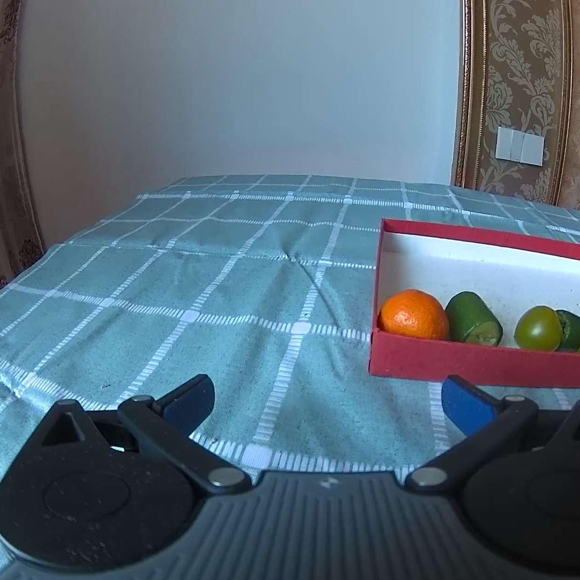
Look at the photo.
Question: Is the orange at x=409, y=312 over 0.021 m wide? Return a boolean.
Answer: True

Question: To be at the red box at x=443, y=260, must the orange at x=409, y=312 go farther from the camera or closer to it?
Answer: Farther

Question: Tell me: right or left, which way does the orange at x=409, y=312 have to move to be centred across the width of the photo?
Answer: Left

